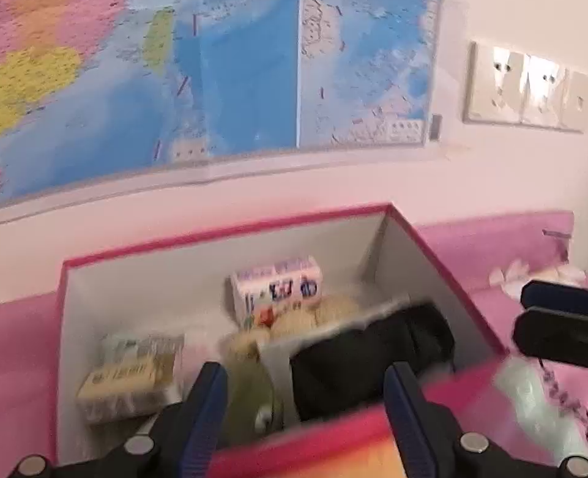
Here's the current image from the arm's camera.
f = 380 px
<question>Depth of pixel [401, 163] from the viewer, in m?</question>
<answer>Maybe 0.350 metres.</answer>
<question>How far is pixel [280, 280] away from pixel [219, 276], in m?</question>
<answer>0.051 metres or so.</answer>
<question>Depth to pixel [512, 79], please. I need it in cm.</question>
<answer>Somewhere near 32.5 centimetres.</answer>
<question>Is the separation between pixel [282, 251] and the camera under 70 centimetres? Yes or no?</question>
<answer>Yes</answer>
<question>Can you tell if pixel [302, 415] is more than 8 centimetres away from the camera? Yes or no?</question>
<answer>Yes</answer>
